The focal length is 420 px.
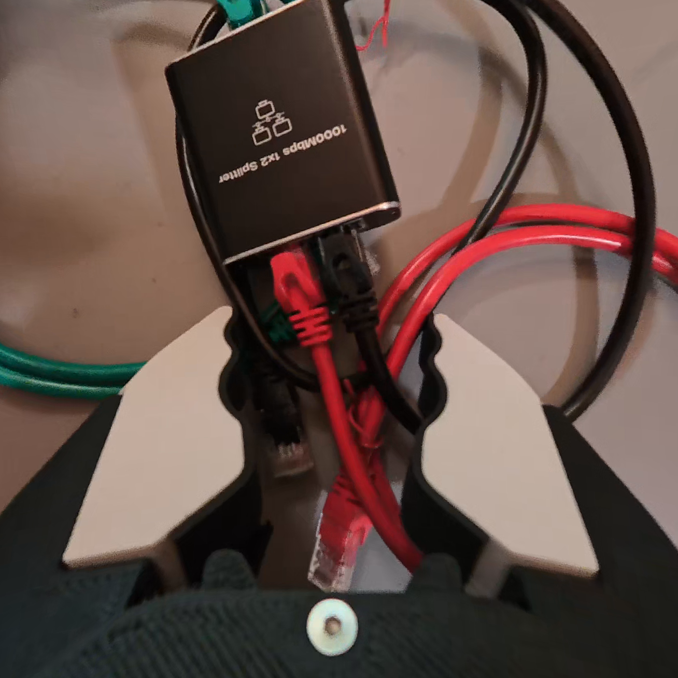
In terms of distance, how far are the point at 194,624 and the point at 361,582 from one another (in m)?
0.106

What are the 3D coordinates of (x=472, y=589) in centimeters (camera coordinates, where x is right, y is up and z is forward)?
(2.2, -4.2, 6.9)

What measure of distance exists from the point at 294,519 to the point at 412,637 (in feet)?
0.325

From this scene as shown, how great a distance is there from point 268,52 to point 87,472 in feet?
0.365

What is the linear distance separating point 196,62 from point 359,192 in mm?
60

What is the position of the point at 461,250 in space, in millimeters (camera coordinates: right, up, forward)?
(41, 29, 140)

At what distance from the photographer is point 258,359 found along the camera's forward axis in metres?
0.131

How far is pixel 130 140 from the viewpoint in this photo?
152mm

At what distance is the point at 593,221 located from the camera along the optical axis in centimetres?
14.4

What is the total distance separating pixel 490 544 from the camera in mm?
64

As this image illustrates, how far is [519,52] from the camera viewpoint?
0.158 meters

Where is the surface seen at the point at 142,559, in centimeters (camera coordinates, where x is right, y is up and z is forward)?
(-2.9, -3.2, 6.1)

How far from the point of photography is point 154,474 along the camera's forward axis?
7.3 cm

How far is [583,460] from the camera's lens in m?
0.079

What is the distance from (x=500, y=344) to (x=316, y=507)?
0.281 feet

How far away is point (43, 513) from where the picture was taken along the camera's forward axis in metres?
0.066

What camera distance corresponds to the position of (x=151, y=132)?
0.499ft
